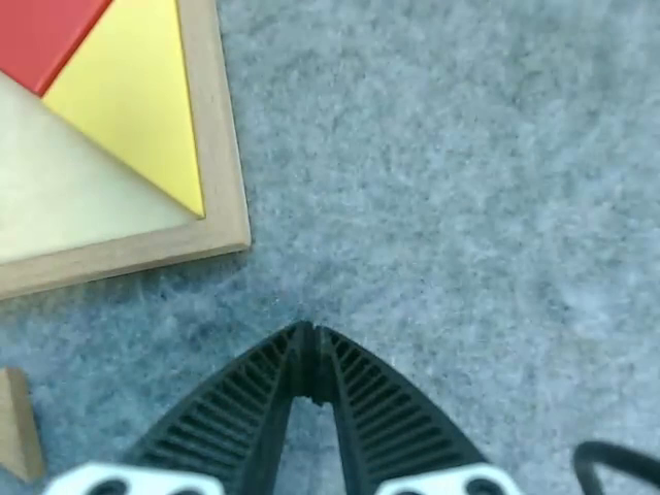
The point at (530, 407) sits 127 millimetres from the camera.
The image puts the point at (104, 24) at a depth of 149 millimetres.
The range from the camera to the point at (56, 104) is 146 millimetres.
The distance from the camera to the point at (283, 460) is 133 millimetres.
